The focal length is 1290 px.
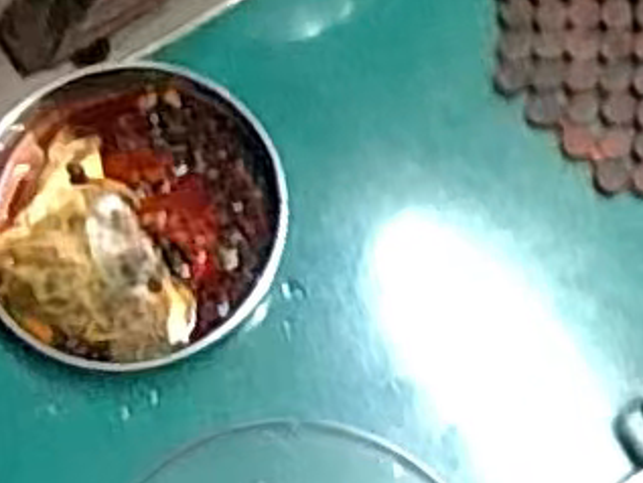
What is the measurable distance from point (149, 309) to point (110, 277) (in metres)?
0.025

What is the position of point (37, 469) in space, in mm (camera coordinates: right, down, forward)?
(-147, 118, 669)

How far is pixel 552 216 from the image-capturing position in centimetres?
69.6

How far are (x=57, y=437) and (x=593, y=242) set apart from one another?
301 millimetres

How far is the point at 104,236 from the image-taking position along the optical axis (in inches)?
25.66

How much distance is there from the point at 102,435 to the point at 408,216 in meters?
0.200

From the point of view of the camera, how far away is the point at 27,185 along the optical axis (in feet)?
2.278

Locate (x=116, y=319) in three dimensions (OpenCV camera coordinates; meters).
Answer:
(-0.105, 0.040, 0.659)

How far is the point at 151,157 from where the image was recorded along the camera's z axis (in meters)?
0.696

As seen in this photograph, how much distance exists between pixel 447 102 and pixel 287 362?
0.183 metres

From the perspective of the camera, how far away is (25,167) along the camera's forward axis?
69.5 centimetres

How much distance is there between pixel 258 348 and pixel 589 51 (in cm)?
24.0

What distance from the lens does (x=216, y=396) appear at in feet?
2.182

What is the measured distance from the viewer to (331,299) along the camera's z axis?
0.680 m

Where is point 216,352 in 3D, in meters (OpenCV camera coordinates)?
(-0.055, 0.058, 0.672)

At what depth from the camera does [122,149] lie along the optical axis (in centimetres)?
69.8

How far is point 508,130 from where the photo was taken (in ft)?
2.347

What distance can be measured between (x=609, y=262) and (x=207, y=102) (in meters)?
0.231
